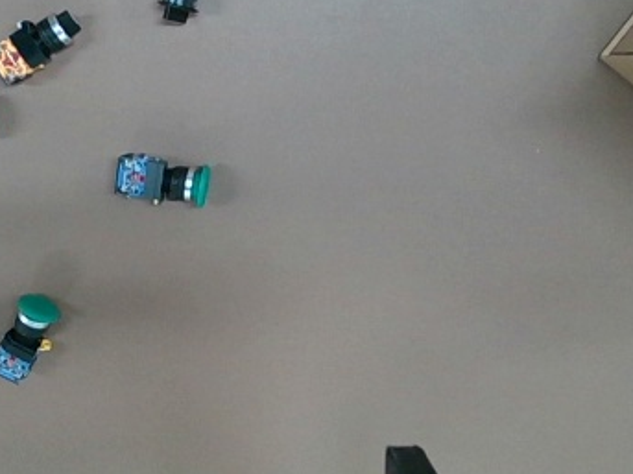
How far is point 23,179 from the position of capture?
61.1 cm

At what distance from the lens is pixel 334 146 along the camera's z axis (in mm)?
633

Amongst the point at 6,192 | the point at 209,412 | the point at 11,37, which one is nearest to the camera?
the point at 11,37

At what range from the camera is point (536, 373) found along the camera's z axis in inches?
27.81

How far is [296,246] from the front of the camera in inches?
25.67

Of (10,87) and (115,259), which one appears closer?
(10,87)

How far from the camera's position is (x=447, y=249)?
66.7 centimetres

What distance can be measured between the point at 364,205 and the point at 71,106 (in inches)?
10.79

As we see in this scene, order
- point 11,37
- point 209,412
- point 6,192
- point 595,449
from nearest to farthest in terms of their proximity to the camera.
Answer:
point 11,37
point 6,192
point 209,412
point 595,449

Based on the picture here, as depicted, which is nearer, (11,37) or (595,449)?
(11,37)

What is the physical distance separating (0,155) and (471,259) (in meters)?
0.43

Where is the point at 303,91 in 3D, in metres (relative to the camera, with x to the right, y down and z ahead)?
(-0.012, -0.127, 0.618)

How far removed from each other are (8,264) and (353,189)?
32.2 centimetres

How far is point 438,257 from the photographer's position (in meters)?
0.67

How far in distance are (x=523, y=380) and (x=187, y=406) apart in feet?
1.04

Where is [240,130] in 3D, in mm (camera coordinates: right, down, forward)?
(-67, -94, 620)

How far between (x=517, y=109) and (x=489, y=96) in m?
0.03

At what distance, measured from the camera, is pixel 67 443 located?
67.9 cm

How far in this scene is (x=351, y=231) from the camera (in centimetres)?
65.4

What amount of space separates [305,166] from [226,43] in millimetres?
128

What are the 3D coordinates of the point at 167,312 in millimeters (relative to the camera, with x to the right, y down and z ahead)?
(-139, 70, 656)

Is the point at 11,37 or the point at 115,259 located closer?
the point at 11,37

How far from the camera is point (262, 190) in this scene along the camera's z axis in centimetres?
63.6
